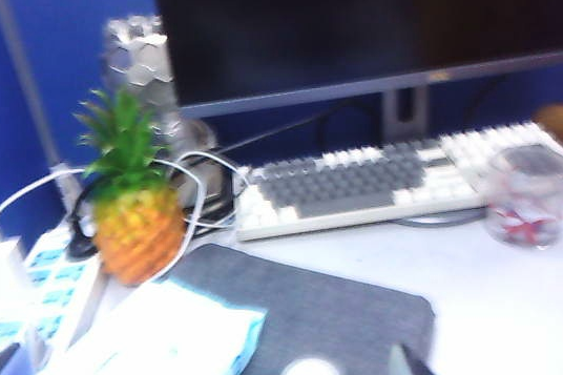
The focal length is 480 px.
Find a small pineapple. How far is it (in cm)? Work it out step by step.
Pixel: (138, 215)
Edge pixels: (94, 190), (167, 179)
Apparent size = √((167 - 94)² + (190 - 179)²) = 74 px
Actual size ≈ 7.8 cm
Depth = focal length · actual size / apparent size = 480 · 7.8 / 74 = 50.6 cm
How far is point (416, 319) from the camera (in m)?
0.420
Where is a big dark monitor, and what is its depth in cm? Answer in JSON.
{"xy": [290, 4], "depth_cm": 51.9}
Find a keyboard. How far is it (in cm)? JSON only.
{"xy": [432, 175], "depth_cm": 60.8}
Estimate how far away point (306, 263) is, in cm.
54.8
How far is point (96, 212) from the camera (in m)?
0.520
